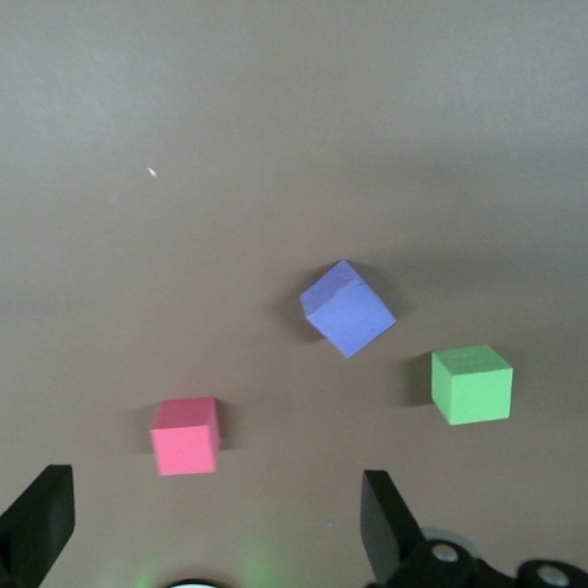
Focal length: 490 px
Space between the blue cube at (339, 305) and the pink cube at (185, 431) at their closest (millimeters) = 148 mm
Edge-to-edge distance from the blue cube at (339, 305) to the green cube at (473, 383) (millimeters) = 86 mm
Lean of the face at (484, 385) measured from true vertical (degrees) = 87 degrees
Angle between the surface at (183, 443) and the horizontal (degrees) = 1 degree
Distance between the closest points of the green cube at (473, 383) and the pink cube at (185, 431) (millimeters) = 236 mm
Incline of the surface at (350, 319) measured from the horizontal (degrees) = 3 degrees
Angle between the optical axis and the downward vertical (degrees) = 19 degrees
